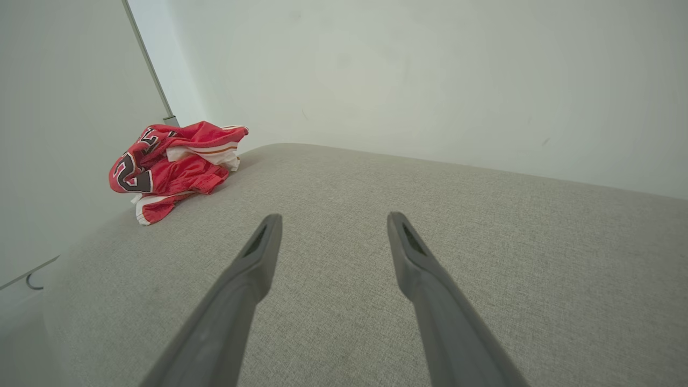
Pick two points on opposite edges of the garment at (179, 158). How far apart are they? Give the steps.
Real size ~ 14.8 cm
Edges: (151, 125), (208, 194)
Apparent size = sqrt((208 - 151)**2 + (194 - 125)**2) = 89 px
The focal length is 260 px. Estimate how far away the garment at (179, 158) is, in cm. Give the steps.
Distance from the camera = focal length * real size / apparent size = 260 * 14.8 / 89 = 43.2 cm
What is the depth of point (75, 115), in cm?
76.6
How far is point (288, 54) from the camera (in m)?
0.691
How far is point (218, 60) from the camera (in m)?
0.857
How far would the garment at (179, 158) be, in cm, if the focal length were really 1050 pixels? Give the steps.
Distance from the camera = focal length * real size / apparent size = 1050 * 14.8 / 89 = 174.6 cm
